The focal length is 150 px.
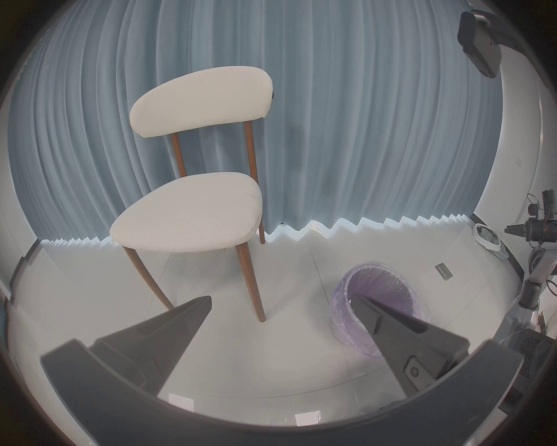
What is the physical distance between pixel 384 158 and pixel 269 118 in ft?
2.11

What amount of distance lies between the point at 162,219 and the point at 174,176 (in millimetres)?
406

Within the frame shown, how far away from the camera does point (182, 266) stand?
79.1 centimetres

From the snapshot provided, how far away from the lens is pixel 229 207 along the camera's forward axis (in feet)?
1.26

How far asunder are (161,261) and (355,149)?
127.4 cm

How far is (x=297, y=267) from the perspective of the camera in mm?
774

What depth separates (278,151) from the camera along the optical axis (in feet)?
2.12

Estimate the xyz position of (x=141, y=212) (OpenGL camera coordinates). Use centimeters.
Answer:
(-40.3, 3.1, -34.6)

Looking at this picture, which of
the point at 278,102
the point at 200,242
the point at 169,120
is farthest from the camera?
the point at 278,102

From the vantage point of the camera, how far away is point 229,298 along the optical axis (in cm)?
64.9

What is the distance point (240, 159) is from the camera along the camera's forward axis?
2.133 ft

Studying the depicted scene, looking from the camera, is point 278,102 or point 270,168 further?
point 270,168

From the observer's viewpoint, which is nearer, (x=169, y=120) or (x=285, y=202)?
(x=169, y=120)

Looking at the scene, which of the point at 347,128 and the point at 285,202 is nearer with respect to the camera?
the point at 347,128

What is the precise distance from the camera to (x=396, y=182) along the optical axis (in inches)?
30.70

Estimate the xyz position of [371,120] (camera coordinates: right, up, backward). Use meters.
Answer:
(0.465, 0.512, -0.582)

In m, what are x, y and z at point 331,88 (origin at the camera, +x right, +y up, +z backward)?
(0.228, 0.578, -0.486)

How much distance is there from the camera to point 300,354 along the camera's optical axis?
44.6 centimetres

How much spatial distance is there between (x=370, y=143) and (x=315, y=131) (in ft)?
1.11

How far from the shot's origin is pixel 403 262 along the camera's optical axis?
70.6 centimetres

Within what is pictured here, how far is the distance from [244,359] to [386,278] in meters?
0.60

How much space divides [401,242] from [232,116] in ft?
3.82

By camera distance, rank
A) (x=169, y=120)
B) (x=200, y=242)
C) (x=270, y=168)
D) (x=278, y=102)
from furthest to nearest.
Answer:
(x=270, y=168) > (x=278, y=102) > (x=169, y=120) > (x=200, y=242)
